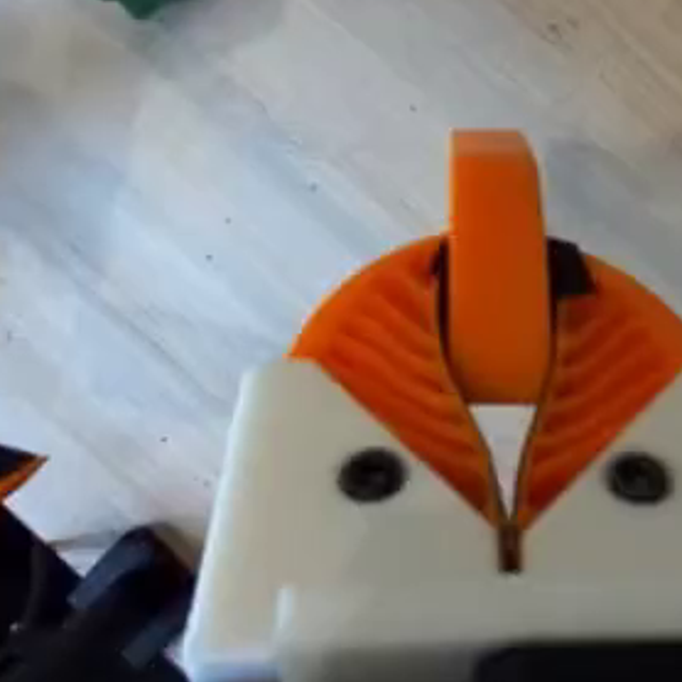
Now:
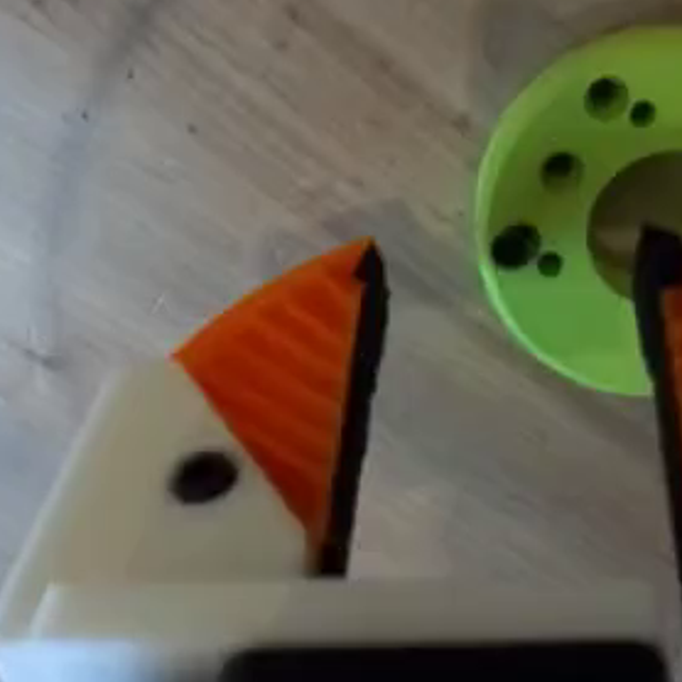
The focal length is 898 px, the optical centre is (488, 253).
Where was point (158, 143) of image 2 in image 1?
[613, 117]
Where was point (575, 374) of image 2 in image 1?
out of view
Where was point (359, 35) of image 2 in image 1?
out of view
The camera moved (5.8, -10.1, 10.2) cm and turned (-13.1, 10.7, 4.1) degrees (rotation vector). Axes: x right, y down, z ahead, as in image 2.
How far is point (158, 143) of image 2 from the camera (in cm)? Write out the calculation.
Match in image 1: (613, 117)
Lens distortion: small
Corrected for the turn = (613, 117) rotated by (13.1, -10.7, -4.1) degrees = (428, -106)
Shift in x = 428 - 158 = 270 px
Pixels from centre = 428 - 488 = -60 px
Depth = (focal length * move right - pixels from centre * move ahead) / shift = (898 * 5.8 - (-60) * 10.2) / 270 = (5208.4 - (-612)) / 270 = 5820.4 / 270 = 21.6 cm
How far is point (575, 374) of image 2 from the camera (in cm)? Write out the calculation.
Match in image 1: out of view, so can't triangulate
Depth ≈ 22.0 cm
